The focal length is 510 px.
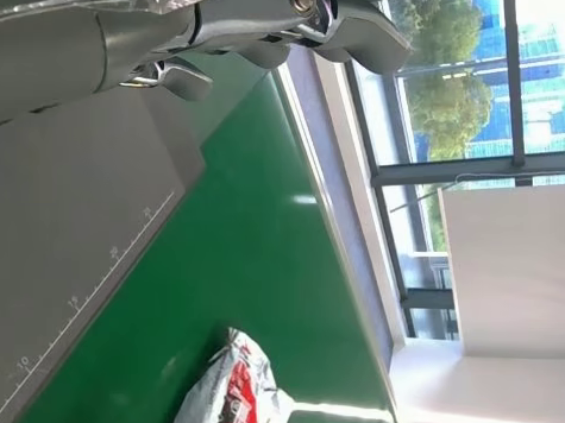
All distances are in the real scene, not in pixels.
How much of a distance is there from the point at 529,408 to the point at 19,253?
10.456ft

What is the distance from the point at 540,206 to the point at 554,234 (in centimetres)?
18.0

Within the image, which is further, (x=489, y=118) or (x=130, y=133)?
(x=489, y=118)

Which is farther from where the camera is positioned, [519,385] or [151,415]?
[519,385]

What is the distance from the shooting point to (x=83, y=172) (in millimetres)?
350

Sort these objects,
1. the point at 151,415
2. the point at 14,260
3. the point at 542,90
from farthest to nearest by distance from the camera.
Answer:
the point at 542,90 > the point at 151,415 > the point at 14,260

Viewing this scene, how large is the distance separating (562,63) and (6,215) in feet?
8.76

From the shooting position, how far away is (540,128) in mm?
2607

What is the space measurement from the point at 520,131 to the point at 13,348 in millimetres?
2782

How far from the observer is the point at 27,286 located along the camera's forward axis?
303mm

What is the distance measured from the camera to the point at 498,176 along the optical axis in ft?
9.20

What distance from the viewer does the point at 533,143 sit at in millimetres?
2662

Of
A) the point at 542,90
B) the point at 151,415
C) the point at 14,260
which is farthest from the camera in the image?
the point at 542,90

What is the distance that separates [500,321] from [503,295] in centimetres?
19.7

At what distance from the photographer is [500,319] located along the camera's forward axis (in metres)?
2.98

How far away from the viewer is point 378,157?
3.10 metres

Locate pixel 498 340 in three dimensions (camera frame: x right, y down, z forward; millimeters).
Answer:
(1276, 759, 3067)

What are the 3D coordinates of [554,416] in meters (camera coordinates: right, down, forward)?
(1.467, 1.104, 2.813)

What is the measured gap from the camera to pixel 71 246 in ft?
1.11

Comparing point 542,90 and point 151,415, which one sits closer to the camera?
point 151,415

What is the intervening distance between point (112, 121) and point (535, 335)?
3.10 metres

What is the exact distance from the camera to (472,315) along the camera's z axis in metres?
3.04

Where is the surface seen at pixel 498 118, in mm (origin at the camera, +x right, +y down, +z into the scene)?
(1139, -494, 2691)
